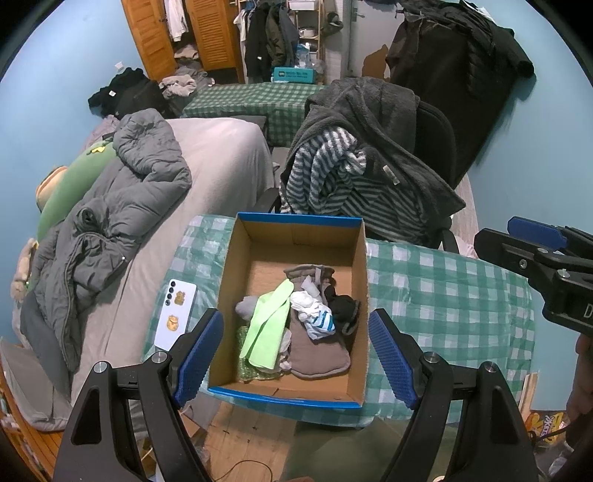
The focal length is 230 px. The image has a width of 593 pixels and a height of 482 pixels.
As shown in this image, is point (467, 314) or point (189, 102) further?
point (189, 102)

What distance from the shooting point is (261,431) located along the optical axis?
88.2 centimetres

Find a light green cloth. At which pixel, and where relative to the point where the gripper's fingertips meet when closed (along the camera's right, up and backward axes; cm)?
(268, 326), offset (-4.4, -9.5, -23.5)

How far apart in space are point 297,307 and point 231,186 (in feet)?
2.717

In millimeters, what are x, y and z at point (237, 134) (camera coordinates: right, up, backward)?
(-305, 610, -1070)

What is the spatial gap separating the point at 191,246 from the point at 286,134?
52.21 inches

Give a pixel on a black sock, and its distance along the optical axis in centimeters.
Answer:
(344, 308), 34.7 centimeters

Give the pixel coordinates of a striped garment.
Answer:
(333, 178)

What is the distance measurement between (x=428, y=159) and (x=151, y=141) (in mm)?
1223

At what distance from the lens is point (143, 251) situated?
0.791 meters

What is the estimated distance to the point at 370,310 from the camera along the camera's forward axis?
0.421m

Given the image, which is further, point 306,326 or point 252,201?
point 252,201

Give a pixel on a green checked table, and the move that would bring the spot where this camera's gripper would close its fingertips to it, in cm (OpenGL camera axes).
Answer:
[444, 297], offset (33.1, -7.1, -28.8)

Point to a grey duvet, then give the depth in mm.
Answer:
(122,208), 748 mm

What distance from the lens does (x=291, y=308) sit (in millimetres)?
388

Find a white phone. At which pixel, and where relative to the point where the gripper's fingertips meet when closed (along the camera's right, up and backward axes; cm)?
(174, 319), offset (-25.9, -11.5, -29.2)

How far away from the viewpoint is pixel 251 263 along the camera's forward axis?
1.558 feet

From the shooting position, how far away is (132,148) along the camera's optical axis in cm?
85.0

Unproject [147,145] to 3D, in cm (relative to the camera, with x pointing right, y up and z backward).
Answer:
(-74.8, 52.6, -88.3)

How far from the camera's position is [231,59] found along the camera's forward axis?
1562 mm

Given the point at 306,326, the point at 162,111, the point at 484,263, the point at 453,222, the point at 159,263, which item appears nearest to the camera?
the point at 306,326

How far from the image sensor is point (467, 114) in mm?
663

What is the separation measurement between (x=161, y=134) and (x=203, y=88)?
1.034 meters
